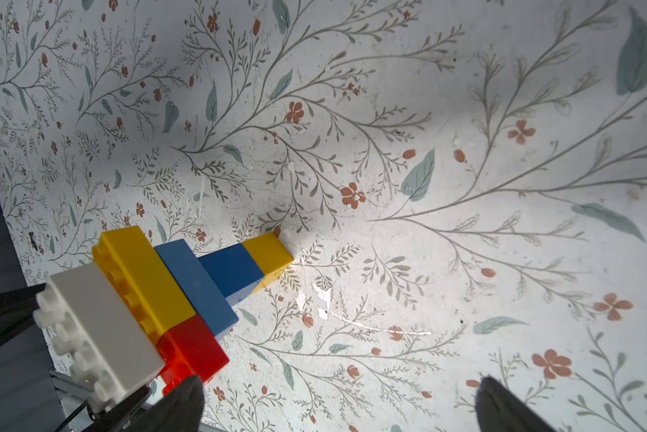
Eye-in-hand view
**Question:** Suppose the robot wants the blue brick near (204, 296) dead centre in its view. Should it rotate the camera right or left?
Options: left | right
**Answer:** left

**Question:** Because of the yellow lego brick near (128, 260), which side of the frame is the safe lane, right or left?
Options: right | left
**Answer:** right

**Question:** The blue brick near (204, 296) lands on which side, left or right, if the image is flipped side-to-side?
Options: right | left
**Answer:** right

